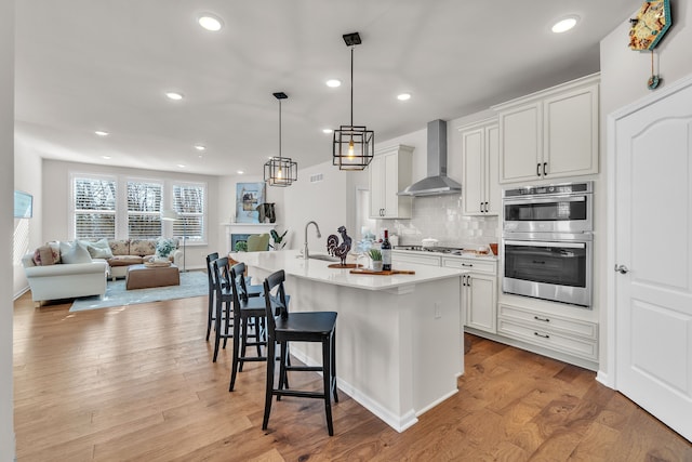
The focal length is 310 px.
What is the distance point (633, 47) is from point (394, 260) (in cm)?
314

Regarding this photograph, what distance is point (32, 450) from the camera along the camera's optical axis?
1771 millimetres

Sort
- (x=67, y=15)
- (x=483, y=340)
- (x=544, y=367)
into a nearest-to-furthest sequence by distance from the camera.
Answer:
(x=67, y=15)
(x=544, y=367)
(x=483, y=340)

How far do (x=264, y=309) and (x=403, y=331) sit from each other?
42.9 inches

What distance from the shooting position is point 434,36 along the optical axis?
2475 mm

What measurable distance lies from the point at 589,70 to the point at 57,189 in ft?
32.7

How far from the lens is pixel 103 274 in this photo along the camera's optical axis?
5.19m

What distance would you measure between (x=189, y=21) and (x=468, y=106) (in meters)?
3.11

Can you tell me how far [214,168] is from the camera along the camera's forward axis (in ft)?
26.4

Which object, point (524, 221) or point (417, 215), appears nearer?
point (524, 221)

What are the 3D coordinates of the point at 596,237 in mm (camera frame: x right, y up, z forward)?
(2132, -55, 2678)

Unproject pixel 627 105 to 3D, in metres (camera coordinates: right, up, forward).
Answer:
(2.03, 0.90, 2.26)

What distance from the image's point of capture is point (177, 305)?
4.92 meters

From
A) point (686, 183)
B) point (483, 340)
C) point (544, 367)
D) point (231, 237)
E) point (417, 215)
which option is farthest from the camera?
point (231, 237)

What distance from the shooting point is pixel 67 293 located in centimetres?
491

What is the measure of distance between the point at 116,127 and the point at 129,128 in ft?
0.54

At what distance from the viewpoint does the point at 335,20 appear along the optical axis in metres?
2.28

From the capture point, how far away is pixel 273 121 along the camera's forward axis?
4.54 m

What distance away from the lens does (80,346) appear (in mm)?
3275

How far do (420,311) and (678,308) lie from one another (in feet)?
5.03

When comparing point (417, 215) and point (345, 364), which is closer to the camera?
point (345, 364)

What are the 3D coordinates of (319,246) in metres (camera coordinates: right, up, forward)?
(-0.62, -0.35, 7.32)

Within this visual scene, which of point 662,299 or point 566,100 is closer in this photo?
point 662,299
